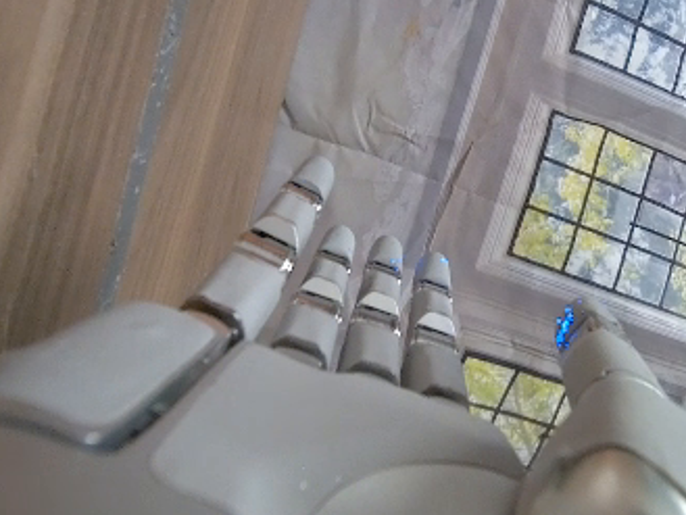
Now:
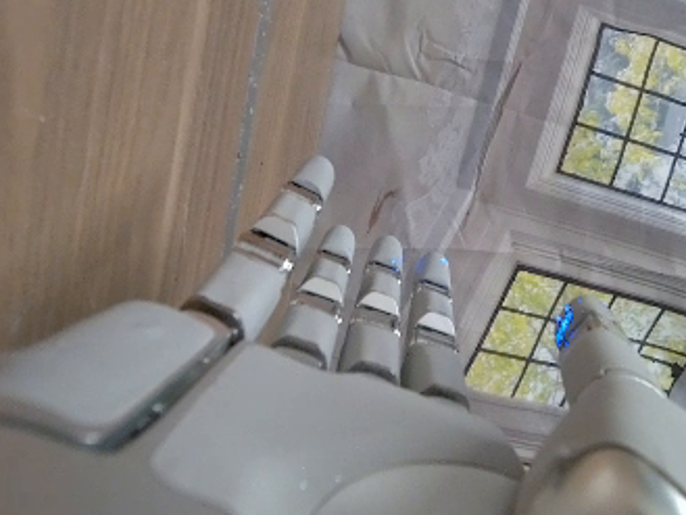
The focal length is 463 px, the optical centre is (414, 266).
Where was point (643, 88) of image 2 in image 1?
[593, 176]
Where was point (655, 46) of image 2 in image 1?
[605, 136]
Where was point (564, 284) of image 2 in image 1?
[514, 373]
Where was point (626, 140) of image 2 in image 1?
[577, 226]
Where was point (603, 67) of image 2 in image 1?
[554, 153]
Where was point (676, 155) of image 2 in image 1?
[627, 243]
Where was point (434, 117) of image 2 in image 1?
[381, 191]
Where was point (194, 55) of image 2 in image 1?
[29, 128]
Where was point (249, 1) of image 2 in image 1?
[134, 67]
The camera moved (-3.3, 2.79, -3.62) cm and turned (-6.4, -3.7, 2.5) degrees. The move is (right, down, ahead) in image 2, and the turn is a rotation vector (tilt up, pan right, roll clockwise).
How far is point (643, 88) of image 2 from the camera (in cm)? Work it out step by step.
Same point in image 1: (593, 176)
Lens distortion: small, but non-square pixels can throw off triangulation
Depth ~ 54.6 cm
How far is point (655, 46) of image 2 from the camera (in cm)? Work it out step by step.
Same point in image 1: (605, 136)
Lens distortion: small, but non-square pixels can throw off triangulation
Depth ~ 54.0 cm
